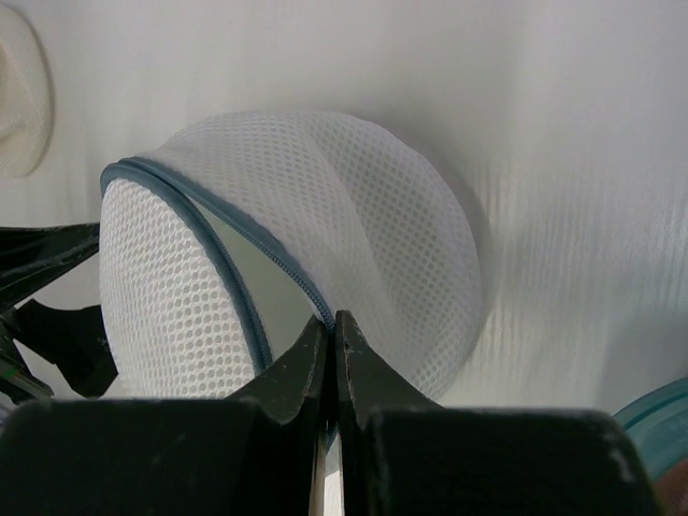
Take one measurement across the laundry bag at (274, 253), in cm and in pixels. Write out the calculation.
Physical size ≈ 16.8 cm
Edges: (101, 253), (476, 255)
Size in pixels = √((476 - 101)² + (255 - 253)²) = 375 px
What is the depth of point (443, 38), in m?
0.211
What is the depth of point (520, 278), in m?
0.211
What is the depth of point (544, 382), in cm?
21.3
